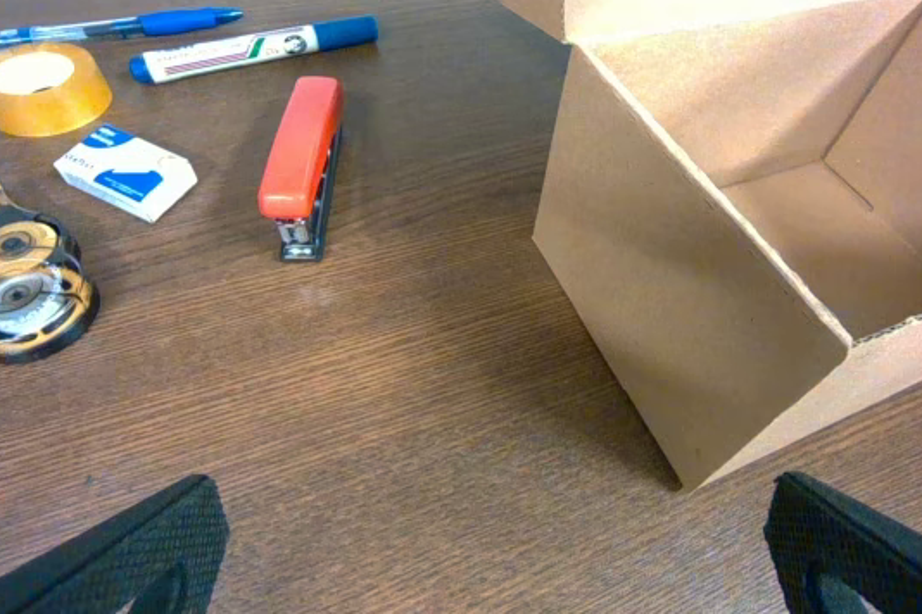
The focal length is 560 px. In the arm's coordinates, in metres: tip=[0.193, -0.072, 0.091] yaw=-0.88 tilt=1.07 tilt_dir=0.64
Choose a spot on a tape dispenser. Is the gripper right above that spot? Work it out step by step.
Tape dispenser: at (25, 294)
Spot straight below the gripper: (469, 594)
Offset right in the image ≈ -0.174 m
Offset up in the image ≈ 0.097 m
Image right, in the arm's axes = (cos(yaw), sin(yaw)) = (cos(-0.88), sin(-0.88)) = (0.637, -0.771)
Image up, in the arm's axes = (-sin(yaw), cos(yaw)) = (0.771, 0.637)
Move = offset right × image right + offset up × image up = -0.174 × (0.637, -0.771) + 0.097 × (0.771, 0.637) = (-0.036, 0.196) m
Target = tip + move = (0.193, -0.072) + (-0.036, 0.196) = (0.157, 0.124) m
Length of the move = √((-0.036)² + 0.196²) = 0.199 m
Lined up (within 0.02 m)? 0.199 ≥ 0.02, so no
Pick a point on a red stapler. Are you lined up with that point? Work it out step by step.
Red stapler: at (297, 183)
Spot straight below the gripper: (469, 594)
Offset right in the image ≈ -0.075 m
Offset up in the image ≈ 0.138 m
Image right, in the arm's axes = (cos(yaw), sin(yaw)) = (cos(-0.88), sin(-0.88)) = (0.637, -0.771)
Image up, in the arm's axes = (-sin(yaw), cos(yaw)) = (0.771, 0.637)
Move = offset right × image right + offset up × image up = -0.075 × (0.637, -0.771) + 0.138 × (0.771, 0.637) = (0.059, 0.146) m
Target = tip + move = (0.193, -0.072) + (0.059, 0.146) = (0.252, 0.074) m
Length of the move = √(0.059² + 0.146²) = 0.157 m
Lined up (within 0.02 m)? 0.157 ≥ 0.02, so no
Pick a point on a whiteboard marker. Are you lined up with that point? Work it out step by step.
Whiteboard marker: at (166, 64)
Spot straight below the gripper: (469, 594)
Offset right in the image ≈ -0.174 m
Offset up in the image ≈ 0.252 m
Image right, in the arm's axes = (cos(yaw), sin(yaw)) = (cos(-0.88), sin(-0.88)) = (0.637, -0.771)
Image up, in the arm's axes = (-sin(yaw), cos(yaw)) = (0.771, 0.637)
Move = offset right × image right + offset up × image up = -0.174 × (0.637, -0.771) + 0.252 × (0.771, 0.637) = (0.083, 0.295) m
Target = tip + move = (0.193, -0.072) + (0.083, 0.295) = (0.276, 0.223) m
Length of the move = √(0.083² + 0.295²) = 0.306 m
Lined up (within 0.02 m)? 0.306 ≥ 0.02, so no
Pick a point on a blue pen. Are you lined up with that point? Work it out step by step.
Blue pen: at (175, 21)
Spot straight below the gripper: (469, 594)
Offset right in the image ≈ -0.188 m
Offset up in the image ≈ 0.300 m
Image right, in the arm's axes = (cos(yaw), sin(yaw)) = (cos(-0.88), sin(-0.88)) = (0.637, -0.771)
Image up, in the arm's axes = (-sin(yaw), cos(yaw)) = (0.771, 0.637)
Move = offset right × image right + offset up × image up = -0.188 × (0.637, -0.771) + 0.300 × (0.771, 0.637) = (0.112, 0.336) m
Target = tip + move = (0.193, -0.072) + (0.112, 0.336) = (0.305, 0.264) m
Length of the move = √(0.112² + 0.336²) = 0.354 m
Lined up (within 0.02 m)? 0.354 ≥ 0.02, so no
